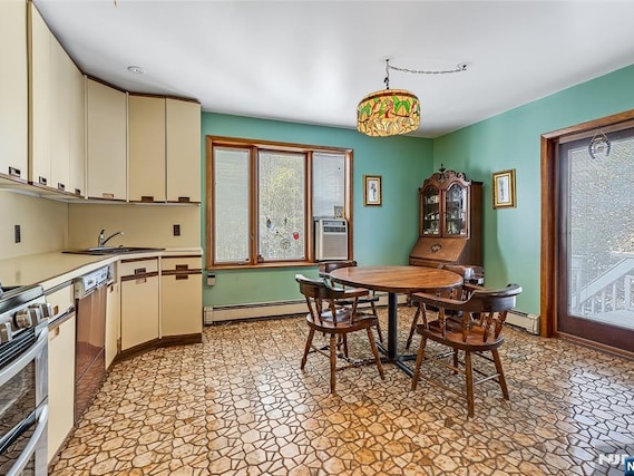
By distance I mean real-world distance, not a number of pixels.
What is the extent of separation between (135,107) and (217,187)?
1.19m

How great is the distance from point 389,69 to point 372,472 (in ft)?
9.52

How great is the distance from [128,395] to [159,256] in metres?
1.23

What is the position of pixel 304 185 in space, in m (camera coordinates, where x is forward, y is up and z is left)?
(4.32, 0.71, 0.17)

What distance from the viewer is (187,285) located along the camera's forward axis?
3.14m

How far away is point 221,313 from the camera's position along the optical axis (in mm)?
3823

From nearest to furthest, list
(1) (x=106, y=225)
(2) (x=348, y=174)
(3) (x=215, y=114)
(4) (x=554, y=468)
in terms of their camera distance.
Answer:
(4) (x=554, y=468)
(1) (x=106, y=225)
(3) (x=215, y=114)
(2) (x=348, y=174)

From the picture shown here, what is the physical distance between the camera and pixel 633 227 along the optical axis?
2.84m

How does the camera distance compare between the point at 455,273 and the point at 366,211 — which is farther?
the point at 366,211

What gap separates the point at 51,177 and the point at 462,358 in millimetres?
3430

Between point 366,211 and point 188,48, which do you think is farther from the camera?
point 366,211

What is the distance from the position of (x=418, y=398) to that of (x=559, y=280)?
2334 mm

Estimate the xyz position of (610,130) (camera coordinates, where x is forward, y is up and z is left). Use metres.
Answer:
(2.96, 0.97, -2.65)

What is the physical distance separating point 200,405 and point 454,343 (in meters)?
1.68

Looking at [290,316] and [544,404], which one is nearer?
[544,404]

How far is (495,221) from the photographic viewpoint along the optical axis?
158 inches

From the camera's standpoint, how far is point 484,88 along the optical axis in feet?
10.5

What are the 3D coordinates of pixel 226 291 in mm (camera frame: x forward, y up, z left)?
(3881, -653, 1108)

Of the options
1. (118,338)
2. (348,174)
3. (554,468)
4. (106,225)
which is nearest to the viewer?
(554,468)

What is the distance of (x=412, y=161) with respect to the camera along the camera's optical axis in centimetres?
483

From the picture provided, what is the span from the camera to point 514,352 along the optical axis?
2962 millimetres

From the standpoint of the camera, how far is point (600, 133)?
119 inches

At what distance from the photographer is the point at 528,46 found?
2446mm
